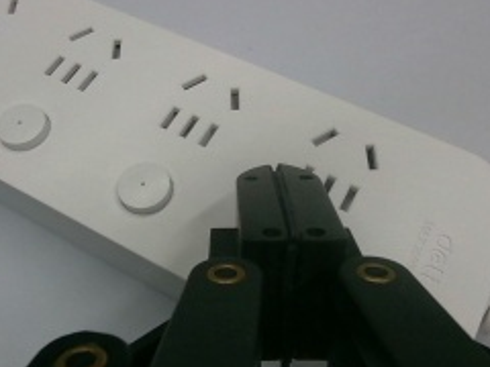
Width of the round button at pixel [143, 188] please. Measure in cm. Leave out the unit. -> 1.4
